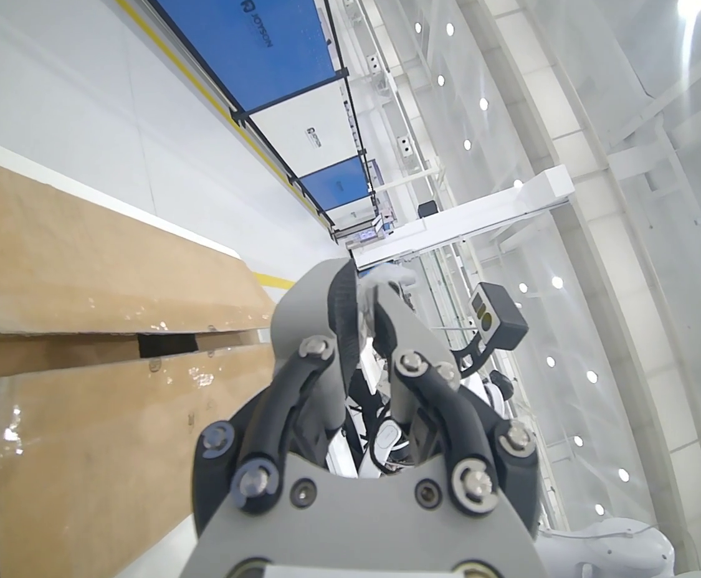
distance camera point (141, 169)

1.38 m

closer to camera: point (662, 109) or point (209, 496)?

Point (209, 496)

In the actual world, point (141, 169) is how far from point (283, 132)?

2.01 m

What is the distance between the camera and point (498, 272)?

7.08 m

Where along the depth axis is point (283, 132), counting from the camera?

3.06 m

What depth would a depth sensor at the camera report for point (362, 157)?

3.88 m

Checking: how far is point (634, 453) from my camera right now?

4.57 m

